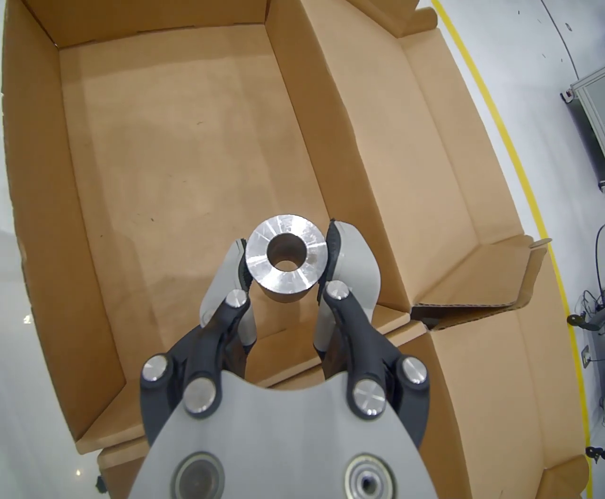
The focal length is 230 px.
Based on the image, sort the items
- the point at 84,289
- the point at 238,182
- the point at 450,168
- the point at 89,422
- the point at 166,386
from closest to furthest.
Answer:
the point at 166,386, the point at 89,422, the point at 84,289, the point at 238,182, the point at 450,168

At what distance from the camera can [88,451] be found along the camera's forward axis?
10.5 centimetres

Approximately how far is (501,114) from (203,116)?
6.481 feet

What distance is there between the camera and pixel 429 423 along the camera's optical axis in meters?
0.18

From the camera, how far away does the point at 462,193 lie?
286 millimetres

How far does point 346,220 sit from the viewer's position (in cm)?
19.9

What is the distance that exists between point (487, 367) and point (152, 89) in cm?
40.0

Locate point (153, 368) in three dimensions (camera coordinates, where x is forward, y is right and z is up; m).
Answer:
(0.067, -0.042, -0.039)

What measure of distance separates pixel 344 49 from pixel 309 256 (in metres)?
0.20

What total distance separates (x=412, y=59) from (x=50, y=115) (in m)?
0.41

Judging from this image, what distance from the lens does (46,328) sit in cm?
11.2

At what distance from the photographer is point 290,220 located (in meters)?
0.11

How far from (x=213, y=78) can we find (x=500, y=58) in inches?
93.93

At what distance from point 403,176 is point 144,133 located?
22.9 centimetres

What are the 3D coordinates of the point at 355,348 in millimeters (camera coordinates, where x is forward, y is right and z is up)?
(70, 19, -34)

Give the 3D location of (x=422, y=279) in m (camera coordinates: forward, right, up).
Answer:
(0.168, 0.099, -0.030)

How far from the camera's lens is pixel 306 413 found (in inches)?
2.14

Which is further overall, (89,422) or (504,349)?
(504,349)

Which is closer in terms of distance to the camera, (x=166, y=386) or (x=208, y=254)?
(x=166, y=386)

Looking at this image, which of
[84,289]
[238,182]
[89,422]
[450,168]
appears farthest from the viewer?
[450,168]

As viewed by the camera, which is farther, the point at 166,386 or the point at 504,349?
the point at 504,349

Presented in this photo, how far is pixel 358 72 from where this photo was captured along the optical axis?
193mm

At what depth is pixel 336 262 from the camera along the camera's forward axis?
0.10 metres
